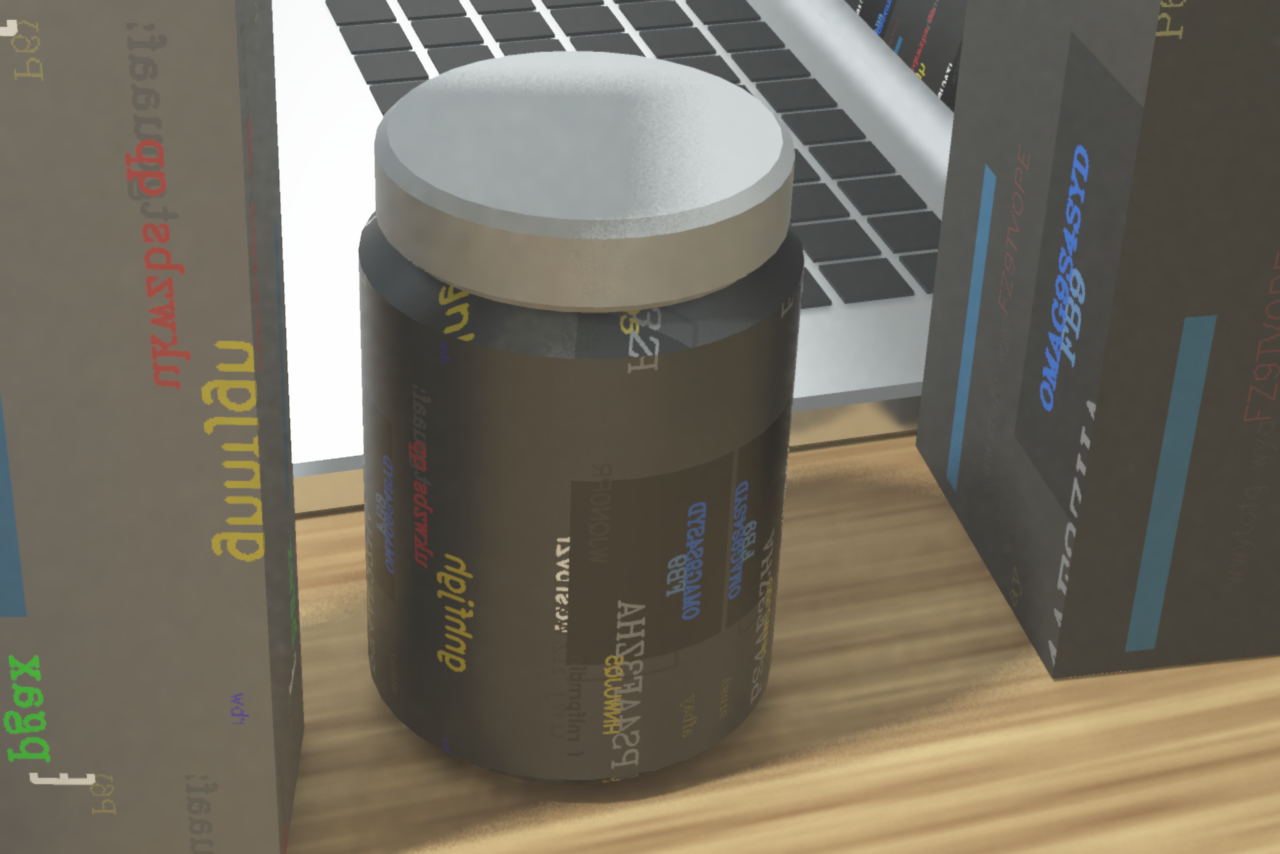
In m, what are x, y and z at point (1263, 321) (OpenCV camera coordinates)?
(0.102, -0.017, 0.397)

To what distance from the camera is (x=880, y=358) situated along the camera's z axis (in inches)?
19.66

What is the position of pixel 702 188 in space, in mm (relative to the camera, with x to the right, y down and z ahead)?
(9, -35, 354)

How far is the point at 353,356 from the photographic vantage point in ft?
1.613

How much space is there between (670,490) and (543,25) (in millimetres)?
298

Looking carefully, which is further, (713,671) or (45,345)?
(713,671)

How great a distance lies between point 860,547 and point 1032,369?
56 mm

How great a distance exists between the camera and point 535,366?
0.352 metres

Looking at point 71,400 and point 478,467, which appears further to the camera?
point 478,467

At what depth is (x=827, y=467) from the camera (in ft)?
1.593

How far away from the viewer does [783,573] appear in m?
0.454

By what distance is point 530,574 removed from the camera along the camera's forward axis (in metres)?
0.371

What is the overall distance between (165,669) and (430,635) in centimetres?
4.9

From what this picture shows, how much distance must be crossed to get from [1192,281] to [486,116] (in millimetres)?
116

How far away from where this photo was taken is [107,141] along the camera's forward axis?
309mm

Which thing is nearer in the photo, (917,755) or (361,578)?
(917,755)

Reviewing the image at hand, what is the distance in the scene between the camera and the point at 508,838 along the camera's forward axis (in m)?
0.389

